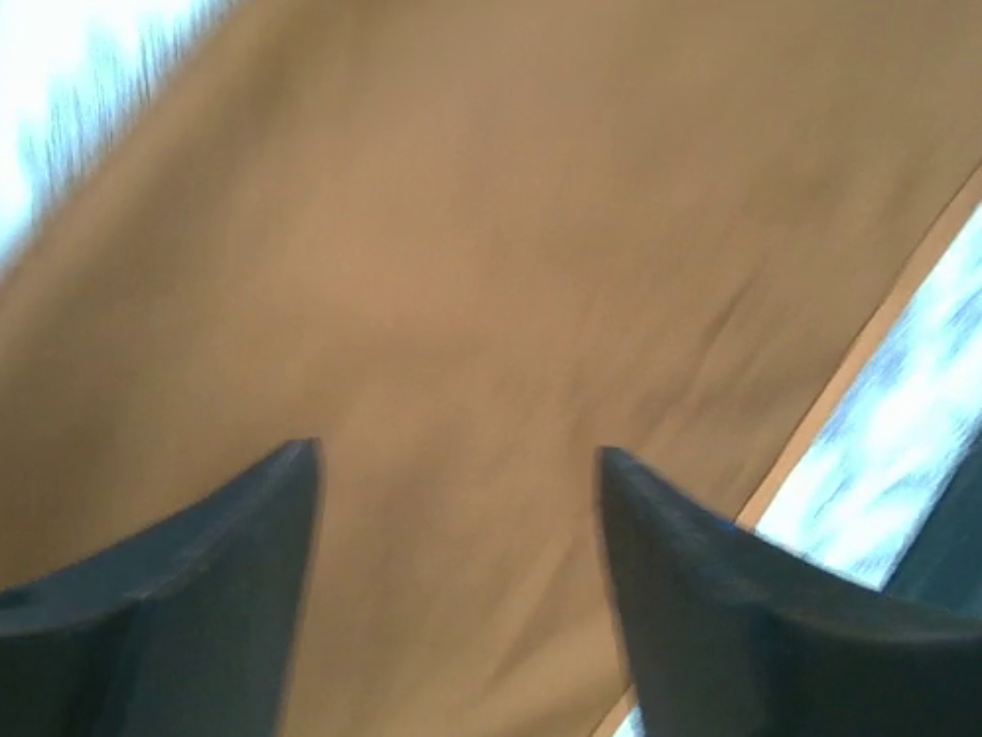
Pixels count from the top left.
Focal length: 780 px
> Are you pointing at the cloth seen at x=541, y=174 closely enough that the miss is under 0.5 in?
No.
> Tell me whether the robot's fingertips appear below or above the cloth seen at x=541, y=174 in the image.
Below.
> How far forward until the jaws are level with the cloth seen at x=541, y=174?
4.3 in.
